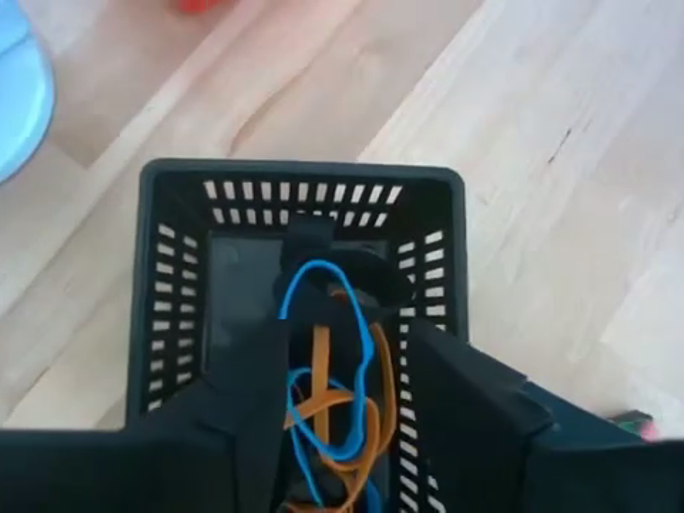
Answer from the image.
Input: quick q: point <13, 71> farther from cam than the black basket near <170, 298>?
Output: Yes
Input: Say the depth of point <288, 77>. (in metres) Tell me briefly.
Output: Roughly 0.221 m from the viewpoint.
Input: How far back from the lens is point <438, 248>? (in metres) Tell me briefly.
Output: Approximately 0.174 m.
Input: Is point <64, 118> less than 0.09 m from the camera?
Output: No
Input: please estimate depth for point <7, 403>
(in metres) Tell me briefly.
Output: It's about 0.185 m away.
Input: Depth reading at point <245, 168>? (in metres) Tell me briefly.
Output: Depth: 0.157 m.
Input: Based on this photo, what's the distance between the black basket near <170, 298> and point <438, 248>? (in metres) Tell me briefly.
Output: Just about 0.101 m.
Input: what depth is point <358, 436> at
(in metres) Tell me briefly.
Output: The depth is 0.173 m.
